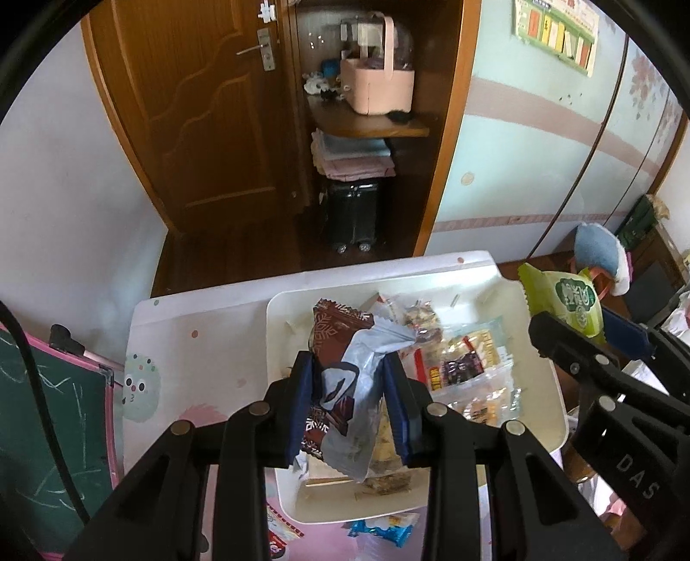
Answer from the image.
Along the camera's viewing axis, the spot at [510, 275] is 1201 millimetres out.
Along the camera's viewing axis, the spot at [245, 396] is 315 millimetres out.
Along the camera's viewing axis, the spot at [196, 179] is 1117 millimetres out.
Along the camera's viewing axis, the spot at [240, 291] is 398 millimetres out.
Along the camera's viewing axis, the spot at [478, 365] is 274 millimetres out.
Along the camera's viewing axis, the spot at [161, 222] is 1244 millimetres out.
